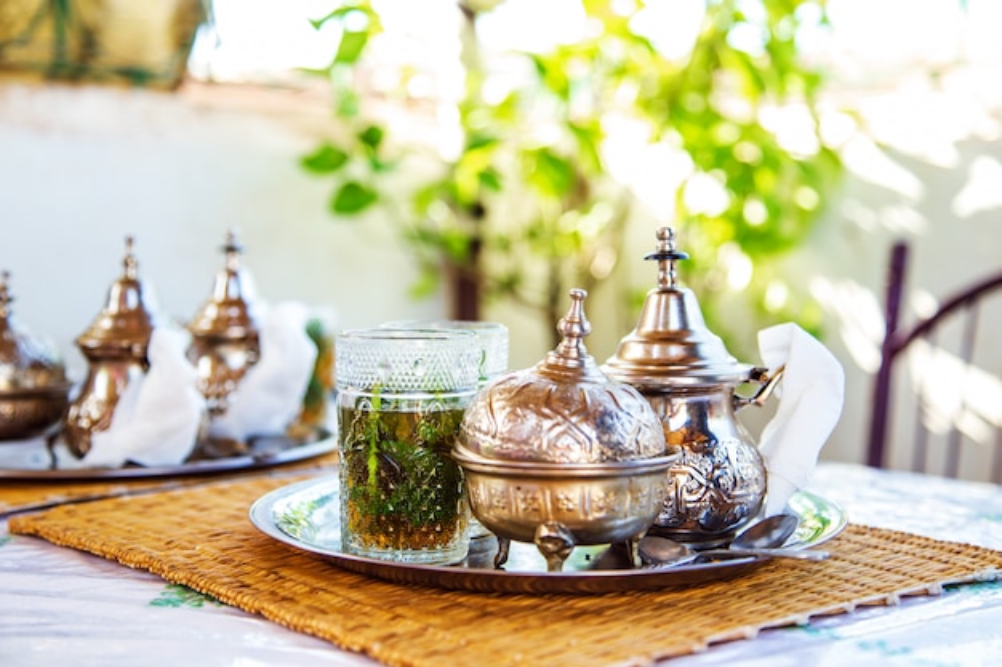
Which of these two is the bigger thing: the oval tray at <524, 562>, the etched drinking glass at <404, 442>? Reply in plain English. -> Physically, out of the etched drinking glass at <404, 442> and the oval tray at <524, 562>, the larger is the oval tray.
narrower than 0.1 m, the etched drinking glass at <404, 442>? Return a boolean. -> True
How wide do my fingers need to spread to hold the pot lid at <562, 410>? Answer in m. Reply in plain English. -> The pot lid at <562, 410> has a width of 0.087 m.
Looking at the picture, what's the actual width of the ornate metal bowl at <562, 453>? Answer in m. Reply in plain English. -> The ornate metal bowl at <562, 453> is approximately 0.116 m in width.
